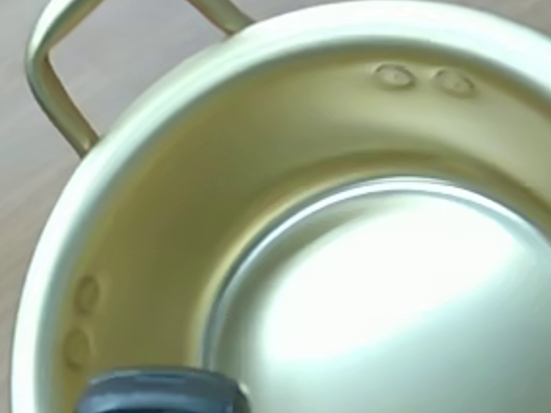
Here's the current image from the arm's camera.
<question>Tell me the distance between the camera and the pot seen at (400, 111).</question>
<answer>about 186 millimeters</answer>
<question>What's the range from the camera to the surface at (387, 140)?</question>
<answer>about 199 millimeters</answer>
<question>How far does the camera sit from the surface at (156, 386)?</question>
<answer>about 106 millimeters</answer>
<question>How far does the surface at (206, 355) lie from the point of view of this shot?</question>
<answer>about 227 millimeters</answer>
